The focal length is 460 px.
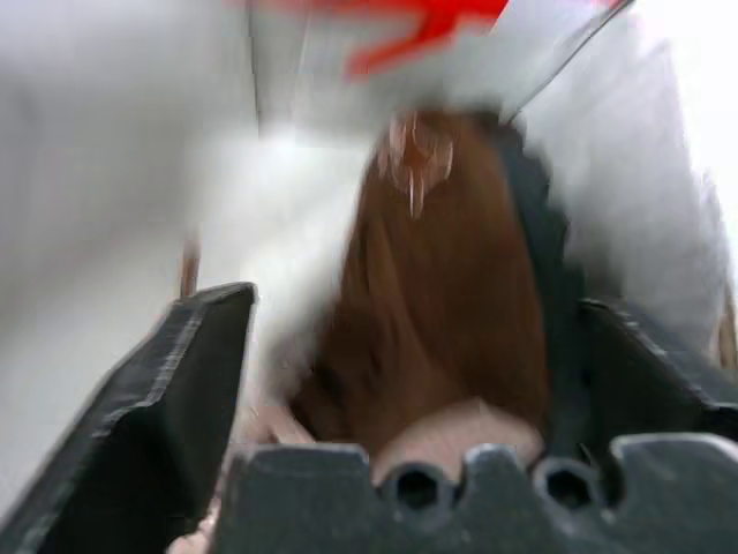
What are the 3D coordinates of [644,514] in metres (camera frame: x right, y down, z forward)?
(0.031, 0.026, 0.050)

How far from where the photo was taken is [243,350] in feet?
0.33

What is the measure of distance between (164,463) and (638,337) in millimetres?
77

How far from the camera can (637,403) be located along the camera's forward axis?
0.248 ft

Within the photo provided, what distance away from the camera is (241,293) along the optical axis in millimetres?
99

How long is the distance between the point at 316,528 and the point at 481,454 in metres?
0.02

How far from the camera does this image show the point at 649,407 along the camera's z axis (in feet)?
0.24

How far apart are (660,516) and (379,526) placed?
0.101ft

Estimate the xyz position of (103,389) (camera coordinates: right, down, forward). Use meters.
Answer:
(-0.035, 0.015, 0.061)

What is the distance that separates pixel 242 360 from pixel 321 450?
45mm

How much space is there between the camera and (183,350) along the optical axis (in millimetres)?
67

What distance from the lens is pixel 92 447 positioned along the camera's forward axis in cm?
5.3

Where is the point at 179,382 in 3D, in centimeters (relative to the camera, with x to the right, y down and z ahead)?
(-2.6, 1.5, 6.4)

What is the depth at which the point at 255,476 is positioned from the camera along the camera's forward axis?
5.4 centimetres

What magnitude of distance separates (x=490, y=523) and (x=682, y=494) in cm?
2.2

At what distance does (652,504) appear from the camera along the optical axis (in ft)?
0.17

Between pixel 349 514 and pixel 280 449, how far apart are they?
0.039 feet

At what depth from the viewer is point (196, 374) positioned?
0.228ft
